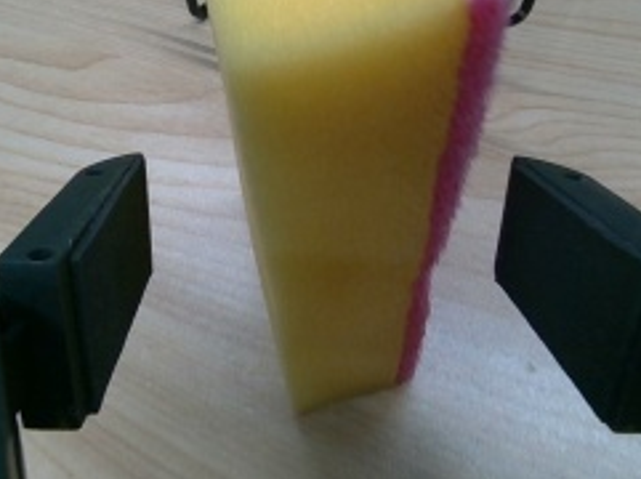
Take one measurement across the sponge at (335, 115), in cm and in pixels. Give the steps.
Real size ≈ 2.8 cm
Edges: (234, 136), (487, 85)
Size in pixels = √((487 - 234)² + (136 - 85)²) = 258 px
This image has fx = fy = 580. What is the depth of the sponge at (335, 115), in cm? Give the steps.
Depth = focal length × real size / size in pixels = 580 × 2.8 / 258 = 6.3 cm
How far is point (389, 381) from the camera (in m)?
0.14
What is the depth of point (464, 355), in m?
0.14
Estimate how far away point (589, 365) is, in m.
0.08
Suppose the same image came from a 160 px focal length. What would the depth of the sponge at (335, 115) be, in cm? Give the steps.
Depth = focal length × real size / size in pixels = 160 × 2.8 / 258 = 1.7 cm
